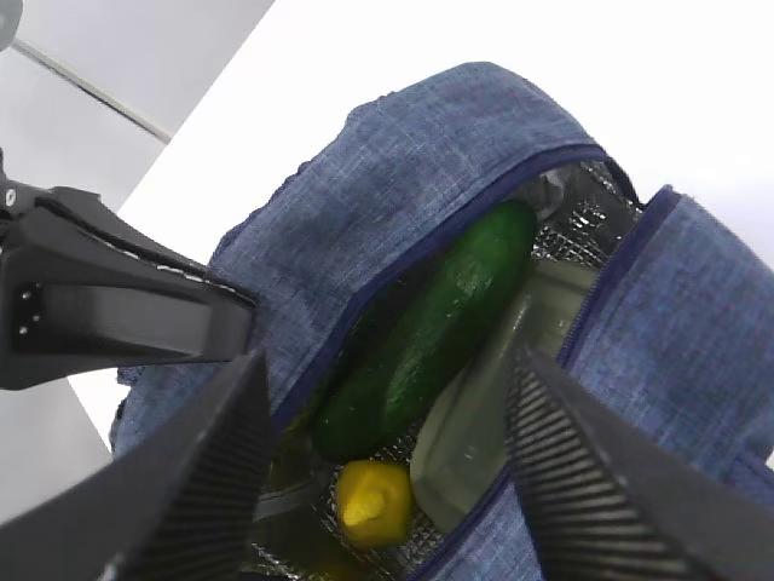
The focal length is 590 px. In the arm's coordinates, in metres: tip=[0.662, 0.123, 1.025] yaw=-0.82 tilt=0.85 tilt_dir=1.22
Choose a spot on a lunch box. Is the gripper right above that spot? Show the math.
Lunch box: pixel (484, 406)
Spot straight below the gripper: (575, 431)
Error right in the image ≈ -0.013 m
Error up in the image ≈ 0.005 m
Image right, in the arm's axes = (cos(yaw), sin(yaw)) = (cos(-0.82), sin(-0.82)) = (0.682, -0.731)
Image up, in the arm's axes = (-sin(yaw), cos(yaw)) = (0.731, 0.682)
Move = error right × image right + error up × image up = -0.013 × (0.682, -0.731) + 0.005 × (0.731, 0.682) = (-0.005, 0.013) m
Target = tip + move = (0.662, 0.123) + (-0.005, 0.013) = (0.657, 0.136) m
Length of the move = √((-0.005)² + 0.013²) = 0.014 m
Lined up (within 0.02 m)? 0.014 < 0.02, so yes
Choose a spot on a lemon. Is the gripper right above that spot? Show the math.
Lemon: pixel (365, 499)
Spot straight below the gripper: (575, 431)
Error right in the image ≈ -0.064 m
Error up in the image ≈ -0.028 m
Image right, in the arm's axes = (cos(yaw), sin(yaw)) = (cos(-0.82), sin(-0.82)) = (0.682, -0.731)
Image up, in the arm's axes = (-sin(yaw), cos(yaw)) = (0.731, 0.682)
Move = error right × image right + error up × image up = -0.064 × (0.682, -0.731) + (-0.028) × (0.731, 0.682) = (-0.064, 0.028) m
Target = tip + move = (0.662, 0.123) + (-0.064, 0.028) = (0.598, 0.151) m
Length of the move = √((-0.064)² + 0.028²) = 0.070 m
Lined up (within 0.02 m)? 0.070 ≥ 0.02, so no
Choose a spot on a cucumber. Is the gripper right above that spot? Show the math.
Cucumber: pixel (423, 333)
Spot straight below the gripper: (575, 431)
Error right in the image ≈ -0.027 m
Error up in the image ≈ 0.031 m
Image right, in the arm's axes = (cos(yaw), sin(yaw)) = (cos(-0.82), sin(-0.82)) = (0.682, -0.731)
Image up, in the arm's axes = (-sin(yaw), cos(yaw)) = (0.731, 0.682)
Move = error right × image right + error up × image up = -0.027 × (0.682, -0.731) + 0.031 × (0.731, 0.682) = (0.004, 0.041) m
Target = tip + move = (0.662, 0.123) + (0.004, 0.041) = (0.666, 0.164) m
Length of the move = √(0.004² + 0.041²) = 0.041 m
Lined up (within 0.02 m)? 0.041 ≥ 0.02, so no
